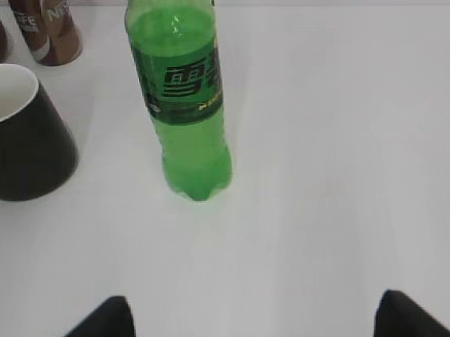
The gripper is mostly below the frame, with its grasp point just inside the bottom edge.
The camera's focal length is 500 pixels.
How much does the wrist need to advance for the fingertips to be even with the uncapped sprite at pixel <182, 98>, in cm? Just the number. 25.7
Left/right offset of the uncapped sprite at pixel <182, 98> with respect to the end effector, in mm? left: 46
